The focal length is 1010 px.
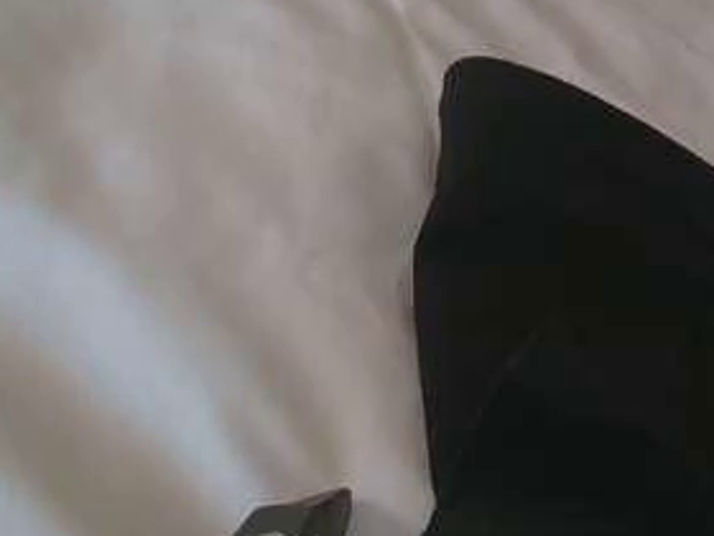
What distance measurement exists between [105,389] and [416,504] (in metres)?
0.07

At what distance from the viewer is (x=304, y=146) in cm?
29.5

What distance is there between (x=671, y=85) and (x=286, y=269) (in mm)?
274

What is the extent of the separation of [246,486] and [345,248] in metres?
0.08

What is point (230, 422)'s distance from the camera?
22.2 centimetres

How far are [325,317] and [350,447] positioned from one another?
3.7 cm

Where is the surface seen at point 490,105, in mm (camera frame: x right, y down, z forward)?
(34, -41, 255)

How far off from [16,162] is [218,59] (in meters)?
0.08

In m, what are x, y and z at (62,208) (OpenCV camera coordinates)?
(-0.068, -0.014, 0.252)

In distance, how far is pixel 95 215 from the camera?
0.25 metres

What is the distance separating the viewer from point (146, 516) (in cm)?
20.2

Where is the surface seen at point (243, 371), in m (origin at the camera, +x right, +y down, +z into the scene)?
(-0.024, 0.023, 0.231)

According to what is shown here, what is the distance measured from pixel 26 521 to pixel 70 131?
113 mm

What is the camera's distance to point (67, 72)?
29.1 cm

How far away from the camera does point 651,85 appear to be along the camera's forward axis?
1.470ft

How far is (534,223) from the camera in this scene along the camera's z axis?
245mm

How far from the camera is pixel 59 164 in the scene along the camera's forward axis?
26.1 cm

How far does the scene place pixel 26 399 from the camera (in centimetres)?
21.2
